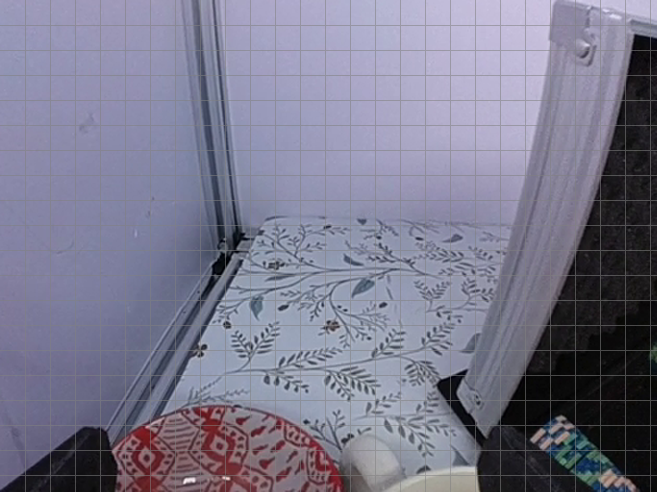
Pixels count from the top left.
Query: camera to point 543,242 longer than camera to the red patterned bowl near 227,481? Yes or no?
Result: No
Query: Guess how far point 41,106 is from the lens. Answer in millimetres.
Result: 231 mm
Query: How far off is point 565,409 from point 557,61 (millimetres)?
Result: 190 mm
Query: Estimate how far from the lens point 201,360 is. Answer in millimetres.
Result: 323 mm
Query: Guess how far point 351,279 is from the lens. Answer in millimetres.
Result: 416 mm
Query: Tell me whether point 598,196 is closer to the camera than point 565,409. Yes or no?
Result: Yes
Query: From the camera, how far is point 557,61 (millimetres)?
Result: 127 mm
